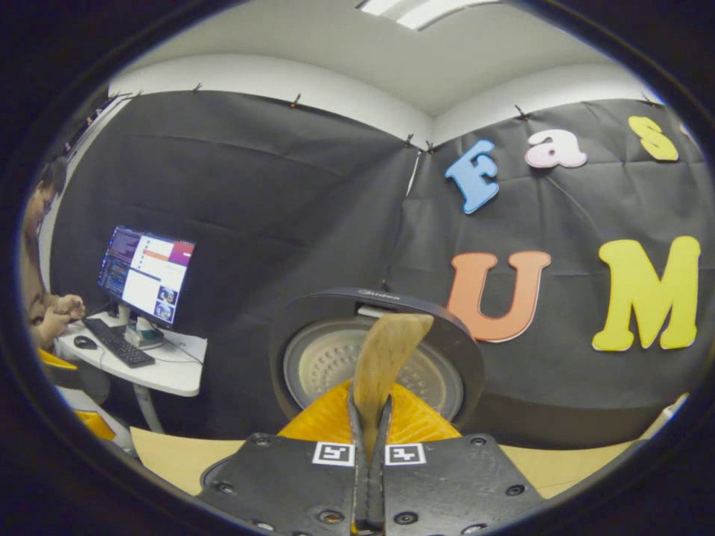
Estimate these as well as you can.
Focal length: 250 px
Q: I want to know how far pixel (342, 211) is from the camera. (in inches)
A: 39.7 in.
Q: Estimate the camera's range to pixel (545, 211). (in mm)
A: 535 mm.
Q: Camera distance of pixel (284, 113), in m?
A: 0.969 m.
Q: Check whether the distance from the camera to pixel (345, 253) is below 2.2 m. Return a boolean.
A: True
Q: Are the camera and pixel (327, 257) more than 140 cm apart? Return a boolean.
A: False
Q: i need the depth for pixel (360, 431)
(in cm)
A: 8.0 cm.
